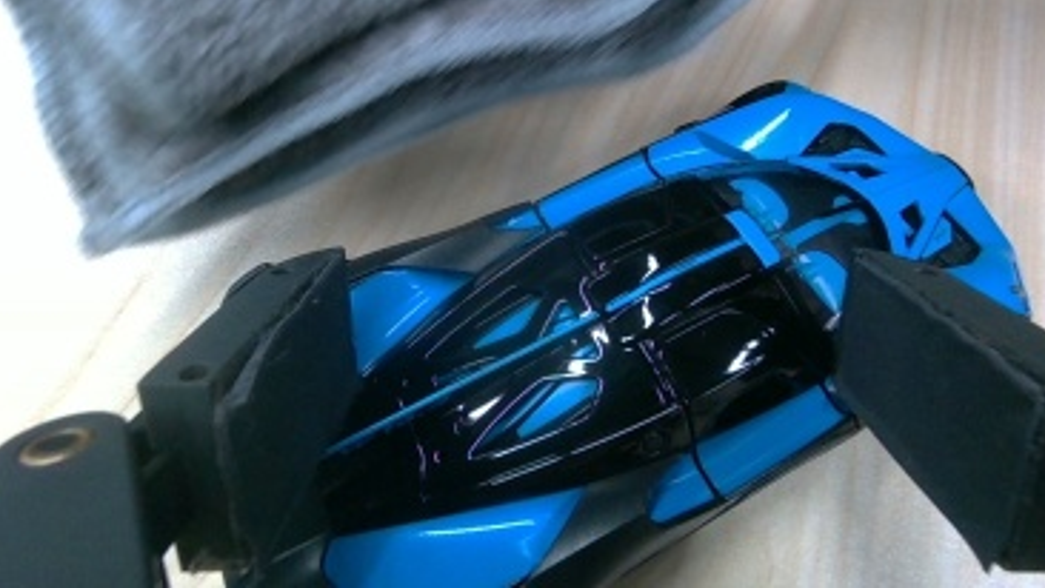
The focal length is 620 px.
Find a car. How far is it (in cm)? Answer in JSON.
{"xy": [595, 355], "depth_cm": 10.1}
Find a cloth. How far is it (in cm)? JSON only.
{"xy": [264, 38], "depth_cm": 9.6}
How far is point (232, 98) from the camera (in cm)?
9.9
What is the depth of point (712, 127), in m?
0.13
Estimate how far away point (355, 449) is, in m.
0.08
